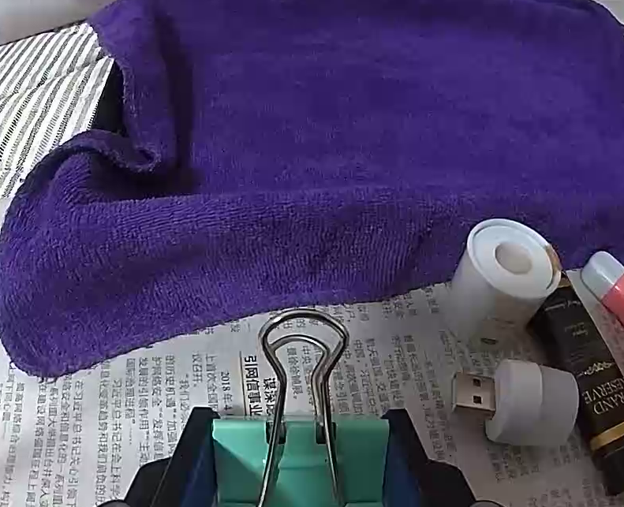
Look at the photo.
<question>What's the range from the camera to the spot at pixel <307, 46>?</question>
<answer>about 259 millimetres</answer>
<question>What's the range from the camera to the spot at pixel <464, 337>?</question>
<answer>about 144 millimetres</answer>
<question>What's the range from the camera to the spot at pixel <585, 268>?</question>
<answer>about 162 millimetres</answer>
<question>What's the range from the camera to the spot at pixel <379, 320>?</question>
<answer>about 149 millimetres</answer>
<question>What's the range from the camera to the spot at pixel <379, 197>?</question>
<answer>about 131 millimetres</answer>
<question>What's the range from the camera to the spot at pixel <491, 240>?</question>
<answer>about 135 millimetres</answer>
